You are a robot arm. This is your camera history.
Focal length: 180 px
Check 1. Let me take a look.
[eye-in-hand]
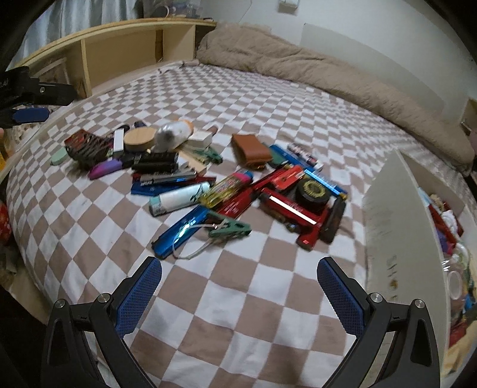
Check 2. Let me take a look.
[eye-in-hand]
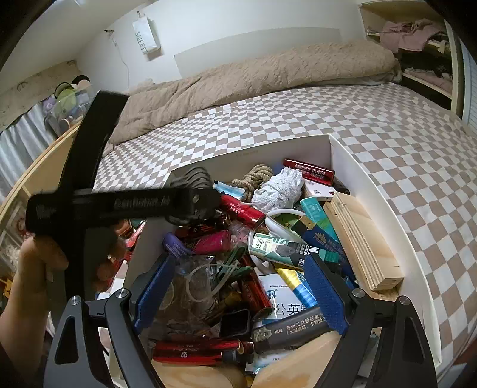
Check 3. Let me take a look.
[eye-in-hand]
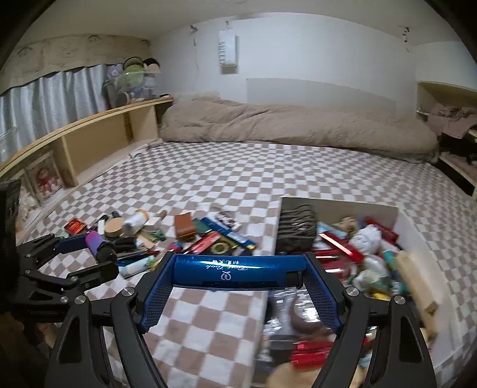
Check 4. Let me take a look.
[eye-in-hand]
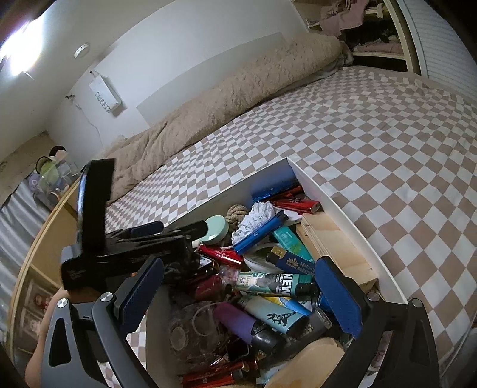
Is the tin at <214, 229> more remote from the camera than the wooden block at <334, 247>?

yes

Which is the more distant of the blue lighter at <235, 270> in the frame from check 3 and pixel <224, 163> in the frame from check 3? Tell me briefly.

Pixel <224, 163> in the frame from check 3, I'd say.

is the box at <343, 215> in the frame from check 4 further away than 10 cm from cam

yes

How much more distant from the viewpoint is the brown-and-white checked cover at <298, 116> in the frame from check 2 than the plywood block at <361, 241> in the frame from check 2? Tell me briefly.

41.3 cm farther.

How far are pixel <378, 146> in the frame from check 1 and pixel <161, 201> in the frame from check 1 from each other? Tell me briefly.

Straight line: 60.0 cm.

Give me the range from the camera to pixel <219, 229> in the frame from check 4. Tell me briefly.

Approximately 26.1 cm.

